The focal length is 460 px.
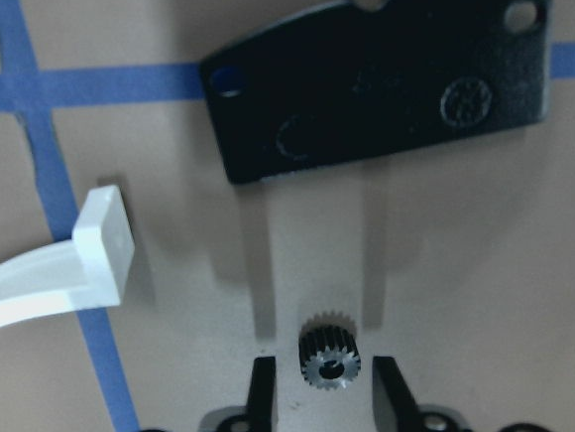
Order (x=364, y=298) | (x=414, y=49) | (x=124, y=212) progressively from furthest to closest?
(x=364, y=298)
(x=124, y=212)
(x=414, y=49)

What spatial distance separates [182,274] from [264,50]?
0.250 feet

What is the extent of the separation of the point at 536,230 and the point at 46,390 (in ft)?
0.60

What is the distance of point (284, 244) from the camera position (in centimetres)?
14.8

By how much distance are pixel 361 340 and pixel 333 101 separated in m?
0.09

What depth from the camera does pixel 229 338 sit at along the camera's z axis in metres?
0.16

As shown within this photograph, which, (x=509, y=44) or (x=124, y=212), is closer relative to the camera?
(x=509, y=44)

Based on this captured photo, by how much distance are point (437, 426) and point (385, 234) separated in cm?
5.9

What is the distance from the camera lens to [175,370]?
0.17 metres

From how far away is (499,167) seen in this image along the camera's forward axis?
0.14 metres

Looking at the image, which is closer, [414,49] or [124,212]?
[414,49]

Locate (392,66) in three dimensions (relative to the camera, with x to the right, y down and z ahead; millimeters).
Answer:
(26, -37, 114)

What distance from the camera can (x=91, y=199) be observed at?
12.3 centimetres

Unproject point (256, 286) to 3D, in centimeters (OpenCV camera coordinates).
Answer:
(-1.0, 2.4, 15.4)

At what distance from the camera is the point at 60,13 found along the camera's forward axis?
11.2 cm

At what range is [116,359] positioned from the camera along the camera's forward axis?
0.535ft

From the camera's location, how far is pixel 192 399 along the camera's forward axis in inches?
6.92

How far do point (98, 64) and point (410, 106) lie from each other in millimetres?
81

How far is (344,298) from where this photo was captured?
160 mm

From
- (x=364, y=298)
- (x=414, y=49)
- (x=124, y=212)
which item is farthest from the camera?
(x=364, y=298)

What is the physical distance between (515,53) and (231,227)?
0.09 metres

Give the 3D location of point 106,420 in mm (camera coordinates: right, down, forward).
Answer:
(-70, 79, 177)

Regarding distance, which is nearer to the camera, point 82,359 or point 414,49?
point 414,49
